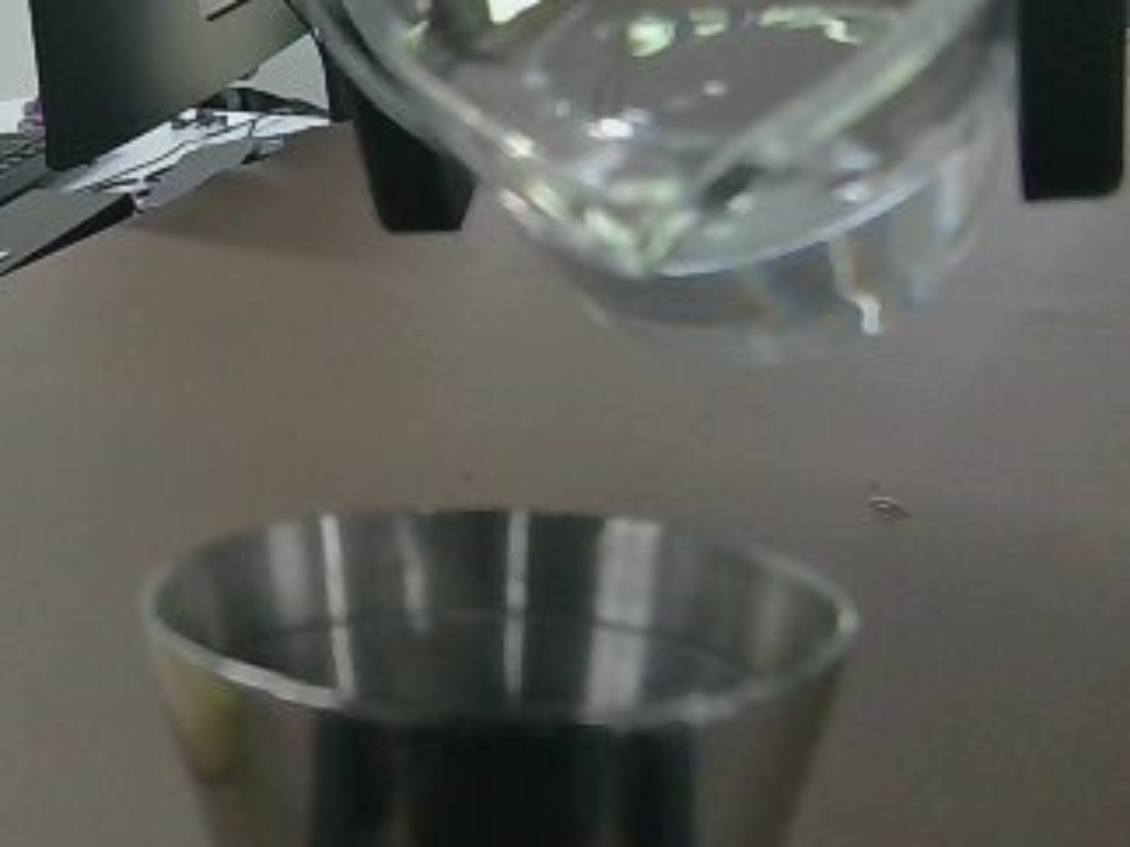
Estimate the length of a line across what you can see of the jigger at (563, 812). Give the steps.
Actual span ≈ 3.5 cm
Edge pixels: (204, 812), (788, 812)
Span in pixels = 788 - 204 = 584 px
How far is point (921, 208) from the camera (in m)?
0.122
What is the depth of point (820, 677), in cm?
9.5
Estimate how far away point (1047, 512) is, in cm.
51.9
